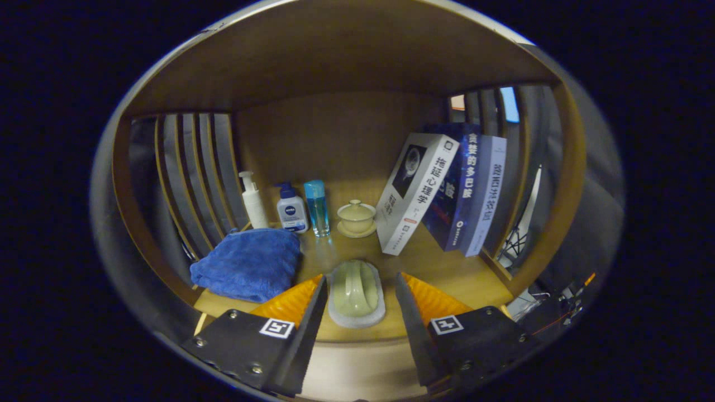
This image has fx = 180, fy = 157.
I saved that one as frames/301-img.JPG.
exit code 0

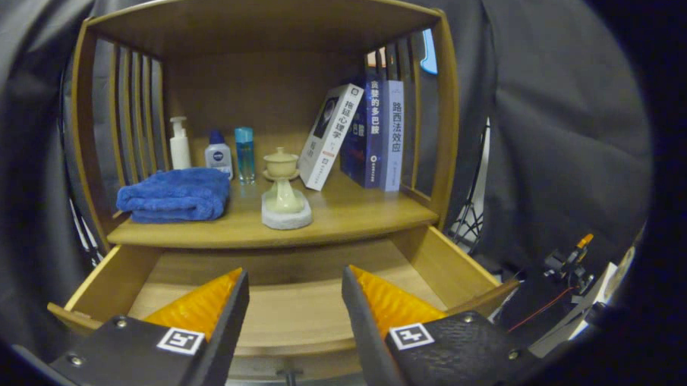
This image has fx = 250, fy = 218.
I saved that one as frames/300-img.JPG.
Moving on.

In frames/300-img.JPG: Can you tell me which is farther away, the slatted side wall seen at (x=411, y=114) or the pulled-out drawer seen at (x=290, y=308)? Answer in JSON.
{"answer": "slatted side wall"}
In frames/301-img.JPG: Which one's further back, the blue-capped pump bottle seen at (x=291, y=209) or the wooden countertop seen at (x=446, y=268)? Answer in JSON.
{"answer": "blue-capped pump bottle"}
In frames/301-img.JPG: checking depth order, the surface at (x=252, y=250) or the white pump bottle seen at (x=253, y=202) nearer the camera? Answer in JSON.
{"answer": "surface at (x=252, y=250)"}
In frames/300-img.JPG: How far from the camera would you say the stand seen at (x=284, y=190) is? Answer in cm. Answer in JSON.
{"answer_cm": 35.4}
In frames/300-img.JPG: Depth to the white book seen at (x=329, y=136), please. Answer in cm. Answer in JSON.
{"answer_cm": 47.1}
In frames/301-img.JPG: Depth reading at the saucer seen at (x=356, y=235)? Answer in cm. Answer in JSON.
{"answer_cm": 37.5}
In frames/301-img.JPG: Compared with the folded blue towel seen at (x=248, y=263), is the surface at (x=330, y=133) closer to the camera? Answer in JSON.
{"answer": false}
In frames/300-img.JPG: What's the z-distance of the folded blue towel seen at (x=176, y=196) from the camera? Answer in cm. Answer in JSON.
{"answer_cm": 30.7}
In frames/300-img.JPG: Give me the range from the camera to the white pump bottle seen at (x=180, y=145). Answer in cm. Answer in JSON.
{"answer_cm": 46.3}
